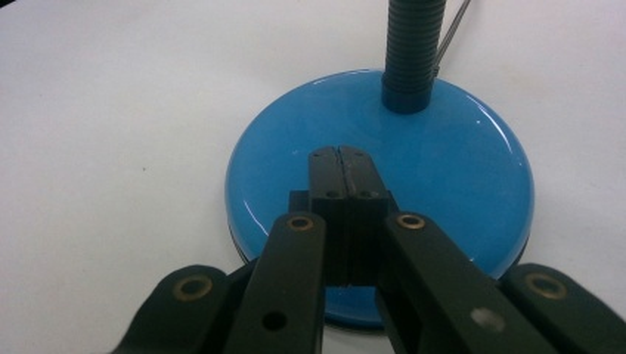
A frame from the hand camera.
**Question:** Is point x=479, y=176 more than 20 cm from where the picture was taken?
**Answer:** no

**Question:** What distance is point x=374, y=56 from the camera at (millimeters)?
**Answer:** about 231 mm

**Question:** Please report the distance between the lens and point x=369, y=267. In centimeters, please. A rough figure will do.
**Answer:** about 8 cm

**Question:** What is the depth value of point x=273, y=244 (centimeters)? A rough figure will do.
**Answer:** about 7 cm

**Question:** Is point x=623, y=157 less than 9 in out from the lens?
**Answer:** yes

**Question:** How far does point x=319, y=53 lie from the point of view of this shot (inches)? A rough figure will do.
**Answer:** about 9 in

